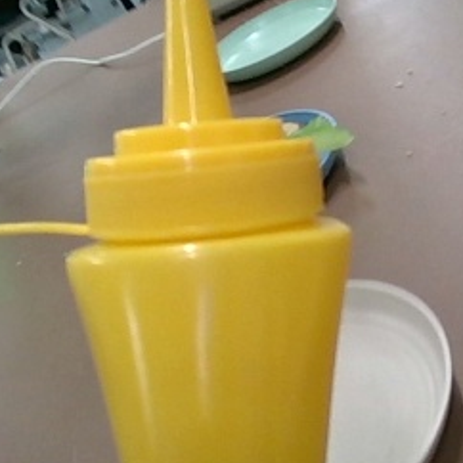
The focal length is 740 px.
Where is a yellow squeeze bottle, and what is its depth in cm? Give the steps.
Pixel: (211, 280)
Edges: (80, 309), (336, 333)
Span in pixels = √((336 - 80)² + (333 - 309)²) = 257 px
True span ≈ 3.5 cm
Depth = focal length × true span / span in pixels = 740 × 3.5 / 257 = 10.1 cm
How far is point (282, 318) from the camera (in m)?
0.096
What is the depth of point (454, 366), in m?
0.408
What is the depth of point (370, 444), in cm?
38.2
